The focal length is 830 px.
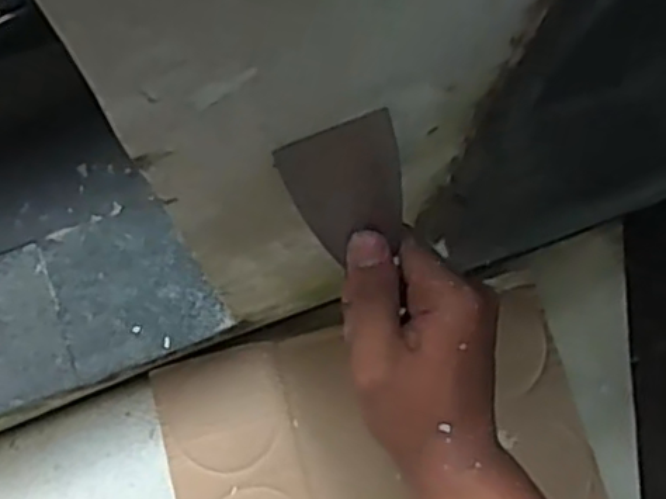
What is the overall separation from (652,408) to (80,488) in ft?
2.357

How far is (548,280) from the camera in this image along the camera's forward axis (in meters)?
1.022

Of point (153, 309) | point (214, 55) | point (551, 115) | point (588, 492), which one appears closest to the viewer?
point (214, 55)

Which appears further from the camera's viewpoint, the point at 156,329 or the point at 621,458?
the point at 621,458

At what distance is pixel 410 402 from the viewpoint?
39.0 centimetres

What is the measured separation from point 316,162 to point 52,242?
22.20 inches

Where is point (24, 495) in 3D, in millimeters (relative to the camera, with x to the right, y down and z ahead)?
(-358, 283, 976)

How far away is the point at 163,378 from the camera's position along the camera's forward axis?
99.6cm

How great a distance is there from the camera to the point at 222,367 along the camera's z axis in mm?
1004

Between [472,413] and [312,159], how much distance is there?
145mm

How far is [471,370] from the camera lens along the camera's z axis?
1.319ft

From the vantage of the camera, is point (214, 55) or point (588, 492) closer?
point (214, 55)

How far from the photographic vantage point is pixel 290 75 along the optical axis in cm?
26.4

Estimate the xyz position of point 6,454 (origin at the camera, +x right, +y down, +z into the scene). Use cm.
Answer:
(-38.1, 23.8, 97.5)

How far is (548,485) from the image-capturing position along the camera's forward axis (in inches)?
38.94

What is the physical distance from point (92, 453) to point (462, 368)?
0.707 metres

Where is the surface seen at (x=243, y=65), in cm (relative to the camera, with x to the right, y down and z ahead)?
(-2.7, -5.5, 24.4)

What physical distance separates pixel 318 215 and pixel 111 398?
69.9 centimetres

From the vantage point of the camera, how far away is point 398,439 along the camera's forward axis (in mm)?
392

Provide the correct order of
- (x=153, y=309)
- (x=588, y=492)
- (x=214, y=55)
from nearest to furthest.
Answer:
(x=214, y=55) < (x=153, y=309) < (x=588, y=492)

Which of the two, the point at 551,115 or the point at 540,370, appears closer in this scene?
the point at 551,115

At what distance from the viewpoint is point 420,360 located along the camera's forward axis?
1.276 feet

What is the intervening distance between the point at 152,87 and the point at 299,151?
119mm
